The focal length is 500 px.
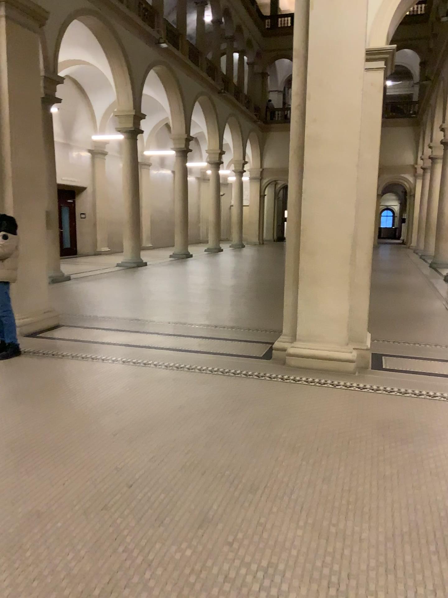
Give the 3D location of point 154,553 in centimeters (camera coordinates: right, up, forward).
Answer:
(-32, -121, 230)

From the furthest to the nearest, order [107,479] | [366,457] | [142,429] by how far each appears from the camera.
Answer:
[142,429] > [366,457] > [107,479]

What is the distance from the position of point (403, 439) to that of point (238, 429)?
46.7 inches

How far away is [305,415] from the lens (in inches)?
154

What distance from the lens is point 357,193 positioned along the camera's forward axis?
495 cm

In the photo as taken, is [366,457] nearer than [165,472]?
No

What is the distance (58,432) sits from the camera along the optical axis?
11.7ft

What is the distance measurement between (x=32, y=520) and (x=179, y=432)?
126cm

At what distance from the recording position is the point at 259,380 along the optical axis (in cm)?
480

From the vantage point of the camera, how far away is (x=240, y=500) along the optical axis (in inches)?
108

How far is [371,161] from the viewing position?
4984 mm

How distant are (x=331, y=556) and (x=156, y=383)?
8.71 feet

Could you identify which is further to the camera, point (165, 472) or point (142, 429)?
point (142, 429)

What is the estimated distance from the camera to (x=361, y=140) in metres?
4.89

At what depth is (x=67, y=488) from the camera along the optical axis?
2840 millimetres

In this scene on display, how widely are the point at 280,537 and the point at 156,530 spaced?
61 cm

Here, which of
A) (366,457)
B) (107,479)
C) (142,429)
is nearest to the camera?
(107,479)

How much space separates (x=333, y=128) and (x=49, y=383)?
3.65m

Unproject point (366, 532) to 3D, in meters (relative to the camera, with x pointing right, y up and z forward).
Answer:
(0.72, -1.20, 2.48)

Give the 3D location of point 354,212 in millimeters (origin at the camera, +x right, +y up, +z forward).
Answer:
(1319, 800, 4969)

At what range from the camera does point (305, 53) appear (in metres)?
4.81

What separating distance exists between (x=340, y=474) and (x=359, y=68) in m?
3.69
